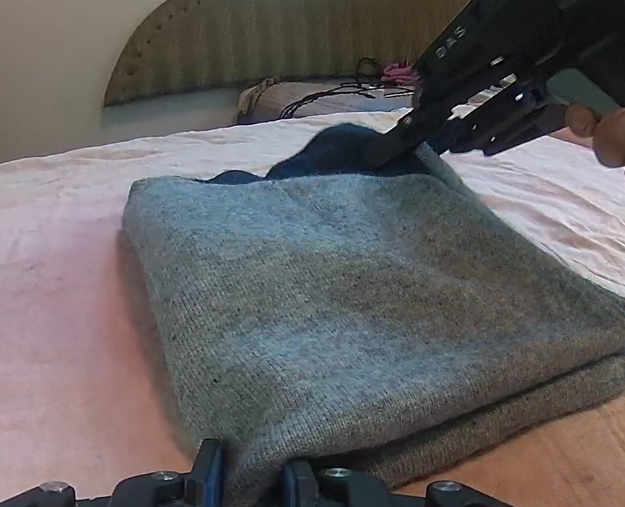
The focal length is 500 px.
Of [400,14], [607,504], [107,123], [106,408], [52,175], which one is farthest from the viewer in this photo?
[400,14]

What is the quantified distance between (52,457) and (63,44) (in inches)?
51.86

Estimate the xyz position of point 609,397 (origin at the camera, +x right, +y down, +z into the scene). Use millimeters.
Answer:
(124, 53, 175)

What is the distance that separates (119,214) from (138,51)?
3.433ft

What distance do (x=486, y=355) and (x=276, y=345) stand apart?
0.072 metres

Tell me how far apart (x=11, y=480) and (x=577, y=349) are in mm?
210

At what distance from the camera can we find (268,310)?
174mm

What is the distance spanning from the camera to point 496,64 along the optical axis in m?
0.220

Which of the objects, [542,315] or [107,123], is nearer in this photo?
[542,315]

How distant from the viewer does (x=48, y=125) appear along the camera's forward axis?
47.56 inches

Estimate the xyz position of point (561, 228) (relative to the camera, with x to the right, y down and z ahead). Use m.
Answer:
(0.186, -0.024, 0.343)

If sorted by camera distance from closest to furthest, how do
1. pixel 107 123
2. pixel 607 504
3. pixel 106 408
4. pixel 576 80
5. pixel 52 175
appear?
pixel 607 504 < pixel 106 408 < pixel 576 80 < pixel 52 175 < pixel 107 123

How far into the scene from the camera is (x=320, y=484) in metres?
0.102

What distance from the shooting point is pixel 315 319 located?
173 mm

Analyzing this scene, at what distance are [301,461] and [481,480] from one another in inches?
2.55

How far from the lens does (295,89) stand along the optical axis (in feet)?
3.969

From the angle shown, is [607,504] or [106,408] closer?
[607,504]

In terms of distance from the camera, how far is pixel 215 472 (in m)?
0.114

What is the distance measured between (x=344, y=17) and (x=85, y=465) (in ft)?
5.010

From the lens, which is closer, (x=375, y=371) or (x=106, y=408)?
(x=375, y=371)

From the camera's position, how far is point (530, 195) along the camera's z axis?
1.336 feet

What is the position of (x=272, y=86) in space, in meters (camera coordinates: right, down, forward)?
(-0.096, -0.450, 1.293)

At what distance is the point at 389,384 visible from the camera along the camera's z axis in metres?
0.146
